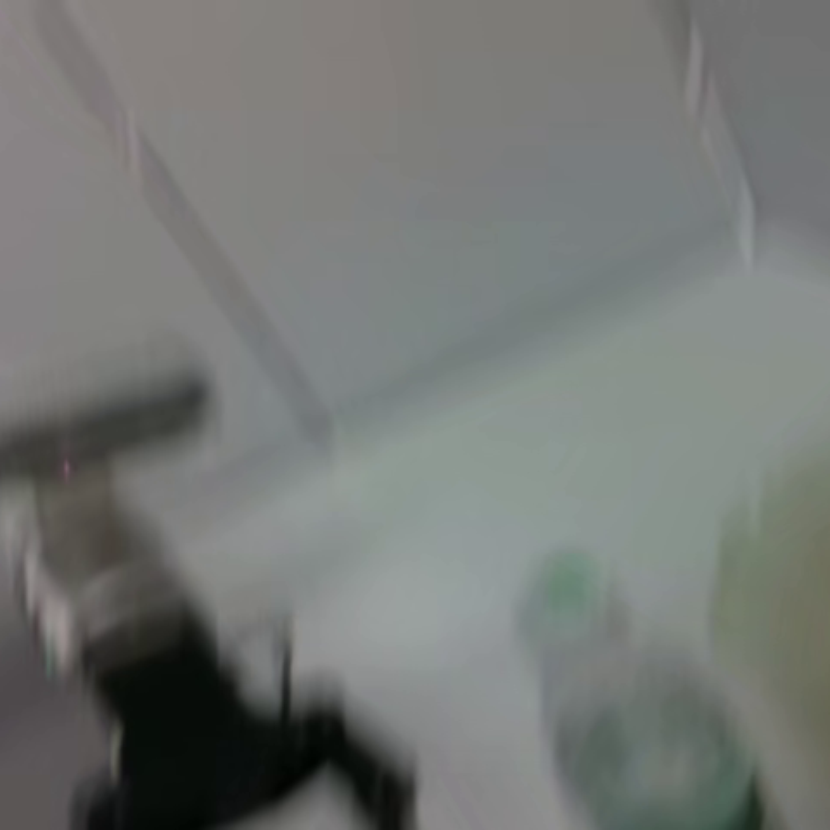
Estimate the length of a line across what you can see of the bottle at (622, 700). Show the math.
Actual size ≈ 8.4 cm
Edge pixels: (545, 721), (704, 678)
Apparent size = √((704 − 545)² + (721 − 678)²) = 165 px
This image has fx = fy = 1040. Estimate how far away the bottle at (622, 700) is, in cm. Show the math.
Distance = focal length × actual size / apparent size = 1040 × 8.4 / 165 = 52.9 cm
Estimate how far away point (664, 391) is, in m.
0.804
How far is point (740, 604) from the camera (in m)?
0.550
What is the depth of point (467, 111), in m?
0.782
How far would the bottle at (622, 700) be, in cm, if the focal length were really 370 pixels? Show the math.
Distance = focal length × actual size / apparent size = 370 × 8.4 / 165 = 18.8 cm
